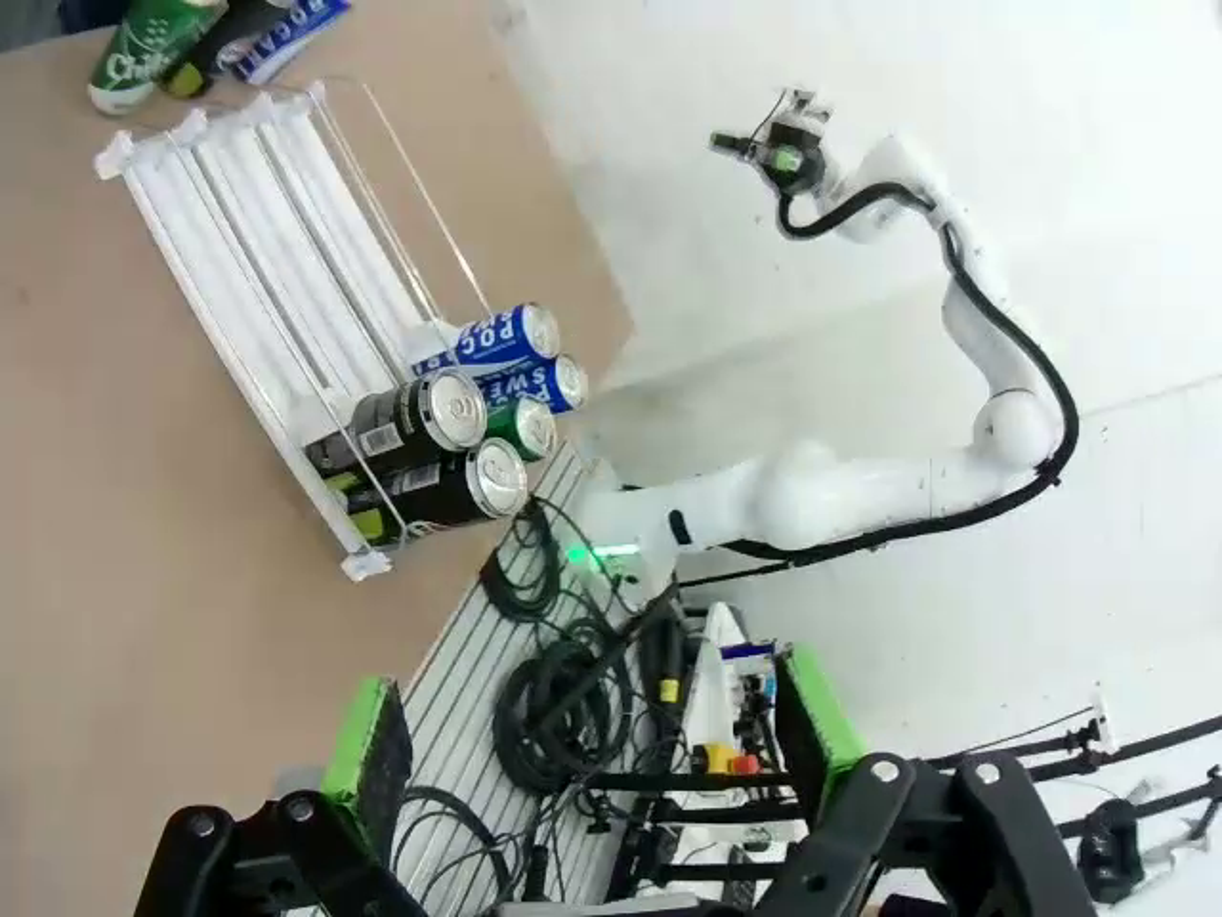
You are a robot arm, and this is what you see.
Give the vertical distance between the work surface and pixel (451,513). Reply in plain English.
Measured up from the work surface, pixel (451,513) is at 11.5 centimeters.
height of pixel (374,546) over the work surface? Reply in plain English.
Relative to the work surface, the height of pixel (374,546) is 2.2 centimeters.
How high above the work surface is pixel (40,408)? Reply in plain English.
Relative to the work surface, the height of pixel (40,408) is 0.0 centimeters.
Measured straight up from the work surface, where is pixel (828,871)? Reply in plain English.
Pixel (828,871) is 40.3 centimeters above the work surface.
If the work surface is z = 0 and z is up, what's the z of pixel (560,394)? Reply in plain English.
Measured up from the work surface, pixel (560,394) is at 13.9 centimeters.
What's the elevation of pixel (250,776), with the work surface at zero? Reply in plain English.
Pixel (250,776) is 0.0 centimeters above the work surface.
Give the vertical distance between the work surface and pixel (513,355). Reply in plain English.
Measured up from the work surface, pixel (513,355) is at 11.9 centimeters.
